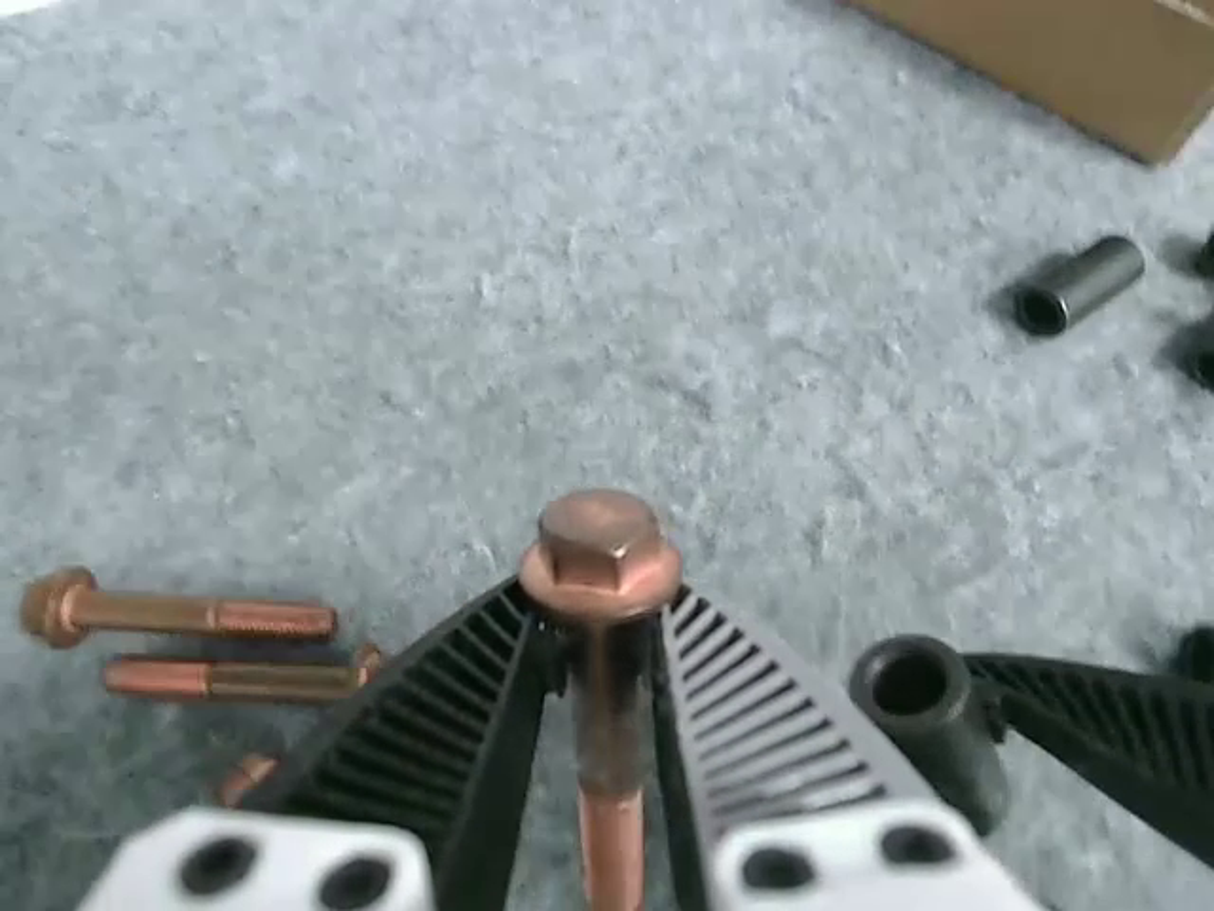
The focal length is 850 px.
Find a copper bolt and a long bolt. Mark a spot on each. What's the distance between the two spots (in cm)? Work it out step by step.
Copper bolt: at (65, 606), depth ~ 21.2 cm
Long bolt: at (600, 568), depth ~ 11.0 cm
Offset in the image plane ~ 13.5 cm
Depth offset = 21.2 - 11.0 = 10.2 cm
Distance = sqrt(offset in the image plane**2 + depth offset**2) = sqrt(13.5**2 + 10.2**2) = 16.9 cm
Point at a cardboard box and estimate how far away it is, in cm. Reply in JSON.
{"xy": [1123, 67], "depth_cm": 26.8}
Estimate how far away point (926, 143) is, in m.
0.294
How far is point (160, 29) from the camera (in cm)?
31.6
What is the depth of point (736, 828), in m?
0.076
